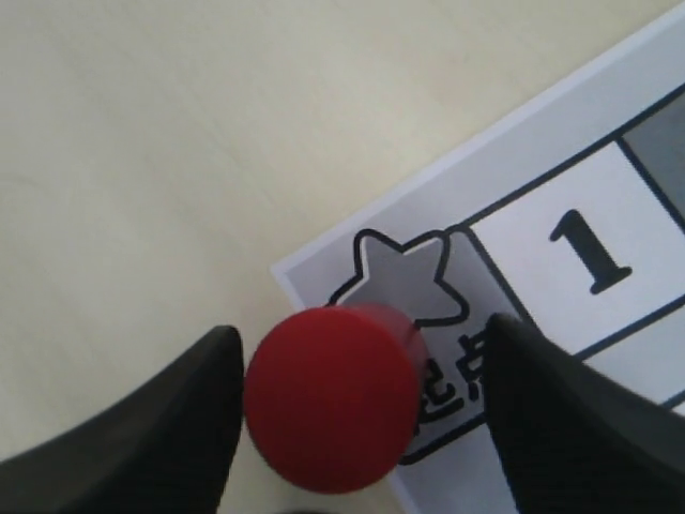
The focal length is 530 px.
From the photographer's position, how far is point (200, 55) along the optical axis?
0.173 metres

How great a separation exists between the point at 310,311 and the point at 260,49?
0.104 meters

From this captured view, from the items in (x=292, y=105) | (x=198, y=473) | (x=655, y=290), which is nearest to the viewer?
(x=198, y=473)

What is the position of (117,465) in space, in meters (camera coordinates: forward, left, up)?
(0.063, 0.027, -0.027)

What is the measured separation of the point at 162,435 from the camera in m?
0.074

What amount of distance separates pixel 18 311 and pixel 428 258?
0.135 metres

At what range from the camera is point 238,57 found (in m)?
0.171

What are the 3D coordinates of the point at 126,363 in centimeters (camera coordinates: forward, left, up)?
(16.6, 6.7, -4.0)

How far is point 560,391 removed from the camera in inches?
3.25

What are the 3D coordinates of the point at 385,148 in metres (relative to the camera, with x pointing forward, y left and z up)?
(0.159, -0.013, 0.026)

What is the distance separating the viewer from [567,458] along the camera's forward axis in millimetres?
79

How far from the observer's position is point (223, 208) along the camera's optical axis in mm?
166

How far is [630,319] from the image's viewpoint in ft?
0.466

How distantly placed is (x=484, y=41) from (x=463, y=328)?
0.084 meters

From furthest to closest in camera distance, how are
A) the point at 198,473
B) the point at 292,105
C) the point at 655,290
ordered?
the point at 292,105
the point at 655,290
the point at 198,473

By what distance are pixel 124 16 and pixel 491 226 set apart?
0.456 ft

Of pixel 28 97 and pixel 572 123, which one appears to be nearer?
pixel 572 123

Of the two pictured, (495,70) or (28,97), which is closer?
(495,70)

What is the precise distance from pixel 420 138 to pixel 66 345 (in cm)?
12.9

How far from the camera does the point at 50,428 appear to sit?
16.8 cm

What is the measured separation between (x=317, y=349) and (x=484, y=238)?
0.072 meters

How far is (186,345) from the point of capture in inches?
6.43
